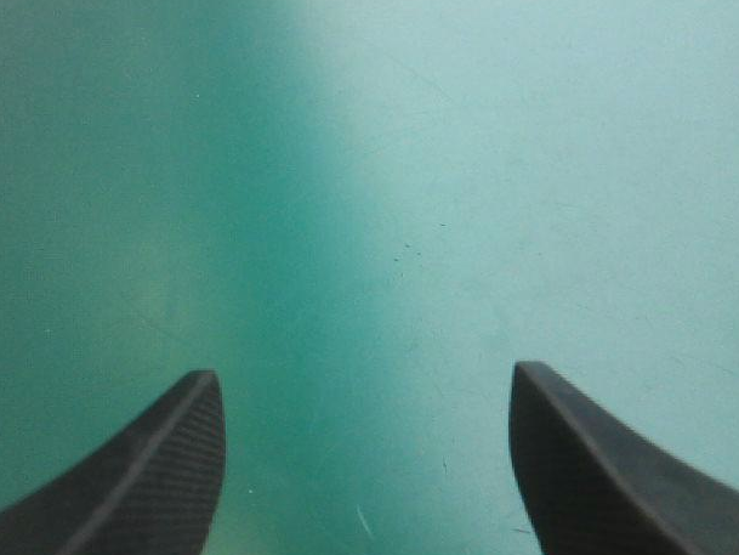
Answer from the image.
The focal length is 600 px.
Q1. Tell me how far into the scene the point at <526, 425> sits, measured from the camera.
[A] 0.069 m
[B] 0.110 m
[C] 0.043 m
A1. B

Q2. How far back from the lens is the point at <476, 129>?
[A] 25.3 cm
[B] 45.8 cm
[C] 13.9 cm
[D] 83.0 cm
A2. B

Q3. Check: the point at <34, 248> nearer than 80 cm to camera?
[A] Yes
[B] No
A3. A

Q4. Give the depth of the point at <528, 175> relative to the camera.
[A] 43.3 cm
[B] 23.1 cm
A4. A

